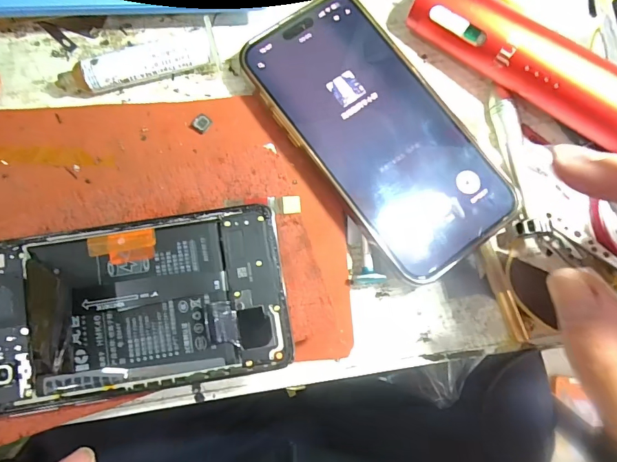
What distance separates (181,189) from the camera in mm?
190

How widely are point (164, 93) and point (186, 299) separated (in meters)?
0.13

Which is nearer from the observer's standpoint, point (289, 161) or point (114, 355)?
point (114, 355)

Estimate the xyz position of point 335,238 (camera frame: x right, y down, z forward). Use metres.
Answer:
(0.014, 0.004, 0.222)

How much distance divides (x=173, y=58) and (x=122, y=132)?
50mm

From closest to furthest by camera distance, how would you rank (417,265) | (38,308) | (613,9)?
(38,308)
(417,265)
(613,9)

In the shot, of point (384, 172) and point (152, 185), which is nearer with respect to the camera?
point (152, 185)

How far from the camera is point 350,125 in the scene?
22.0 cm

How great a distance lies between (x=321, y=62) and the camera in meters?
0.23

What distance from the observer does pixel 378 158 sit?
0.22 meters

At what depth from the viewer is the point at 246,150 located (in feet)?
0.64

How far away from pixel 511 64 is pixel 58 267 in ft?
0.81

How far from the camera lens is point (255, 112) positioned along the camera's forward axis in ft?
0.75

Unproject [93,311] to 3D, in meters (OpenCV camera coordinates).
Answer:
(-0.094, 0.035, 0.172)

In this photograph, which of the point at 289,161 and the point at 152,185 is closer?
the point at 152,185

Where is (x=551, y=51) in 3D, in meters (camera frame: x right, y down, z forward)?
(0.123, -0.091, 0.213)

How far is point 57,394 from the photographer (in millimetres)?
169

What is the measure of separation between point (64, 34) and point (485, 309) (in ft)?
0.95

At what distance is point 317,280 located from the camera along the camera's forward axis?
192mm

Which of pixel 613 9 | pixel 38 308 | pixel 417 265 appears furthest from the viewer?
pixel 613 9

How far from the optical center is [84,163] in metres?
0.21

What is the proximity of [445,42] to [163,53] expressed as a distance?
0.16 metres

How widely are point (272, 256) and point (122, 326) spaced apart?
7.2cm
